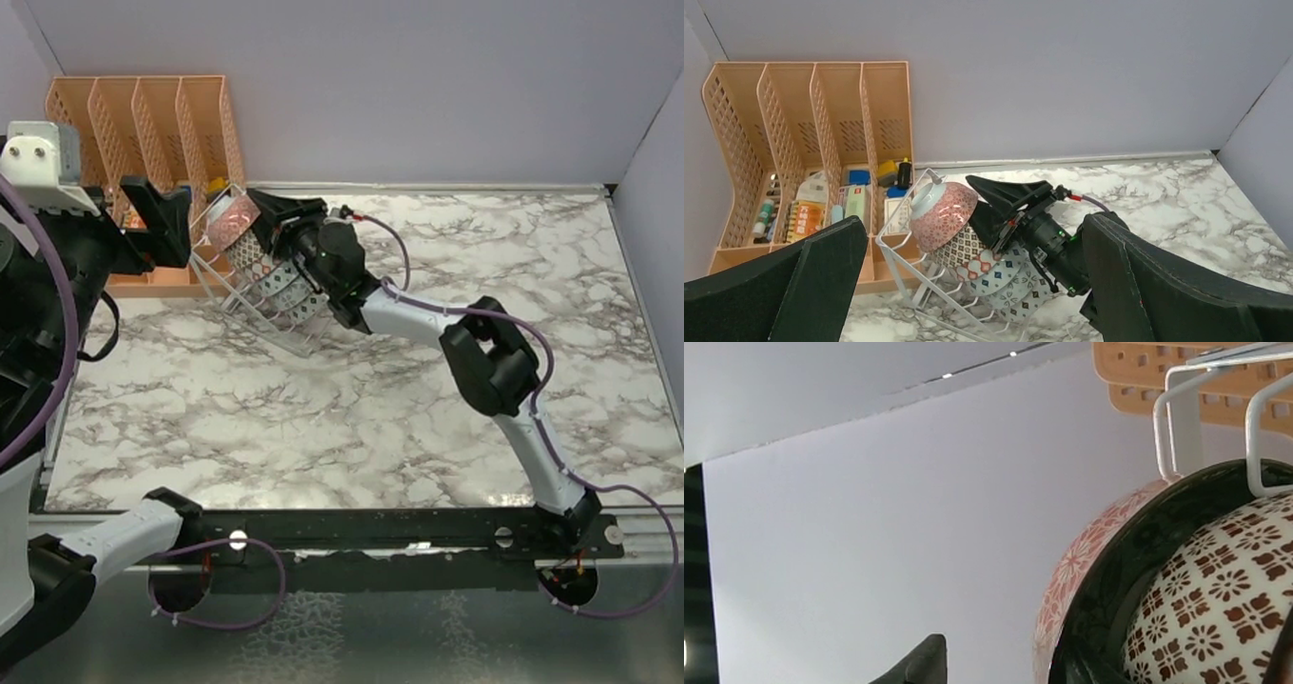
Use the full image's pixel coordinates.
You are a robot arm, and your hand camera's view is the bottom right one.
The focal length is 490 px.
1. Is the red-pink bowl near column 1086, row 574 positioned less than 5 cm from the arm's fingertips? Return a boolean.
true
